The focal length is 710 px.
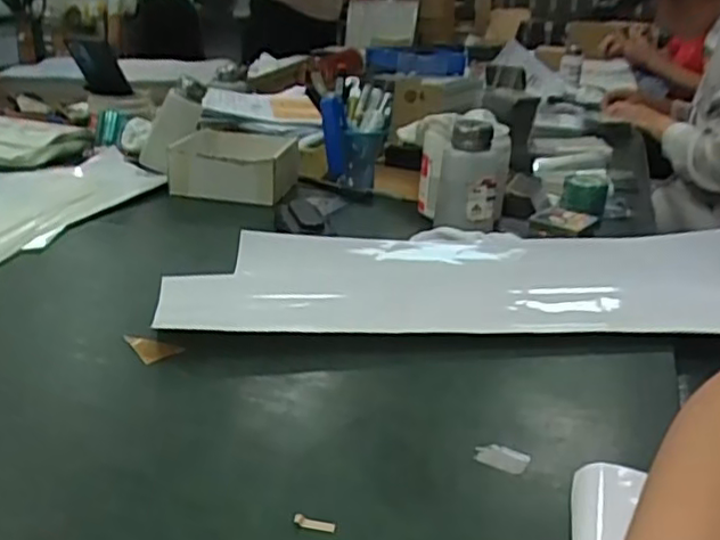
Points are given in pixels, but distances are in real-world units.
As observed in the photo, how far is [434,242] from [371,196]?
0.210 m

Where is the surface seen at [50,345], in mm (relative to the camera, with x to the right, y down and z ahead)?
(-225, 55, 505)

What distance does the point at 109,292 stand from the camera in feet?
1.955

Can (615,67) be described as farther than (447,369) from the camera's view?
Yes

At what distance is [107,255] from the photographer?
25.82 inches

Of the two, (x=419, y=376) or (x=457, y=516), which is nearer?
(x=457, y=516)

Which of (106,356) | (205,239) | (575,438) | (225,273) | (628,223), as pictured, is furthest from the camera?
(628,223)

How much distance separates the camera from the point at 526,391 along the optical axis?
0.508 metres

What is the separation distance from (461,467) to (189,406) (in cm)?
17.7

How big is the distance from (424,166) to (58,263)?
41.1 cm

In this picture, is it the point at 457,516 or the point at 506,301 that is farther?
the point at 506,301

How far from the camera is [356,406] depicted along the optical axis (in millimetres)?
464

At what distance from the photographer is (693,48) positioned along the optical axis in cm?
234.8

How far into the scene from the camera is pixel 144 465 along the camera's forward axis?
0.401 metres

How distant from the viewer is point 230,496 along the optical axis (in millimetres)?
383

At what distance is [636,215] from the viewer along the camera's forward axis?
954mm

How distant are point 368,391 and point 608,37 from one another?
2.193 m

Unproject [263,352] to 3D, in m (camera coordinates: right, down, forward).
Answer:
(-0.072, 0.061, 0.525)

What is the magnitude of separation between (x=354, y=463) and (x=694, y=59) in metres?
2.392

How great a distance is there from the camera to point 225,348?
0.523 metres

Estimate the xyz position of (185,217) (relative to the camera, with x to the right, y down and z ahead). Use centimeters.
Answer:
(-19.9, -6.0, 79.9)

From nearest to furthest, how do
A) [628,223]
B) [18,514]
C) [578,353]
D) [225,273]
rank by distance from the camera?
[18,514]
[578,353]
[225,273]
[628,223]

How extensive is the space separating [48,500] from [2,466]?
4.8 cm
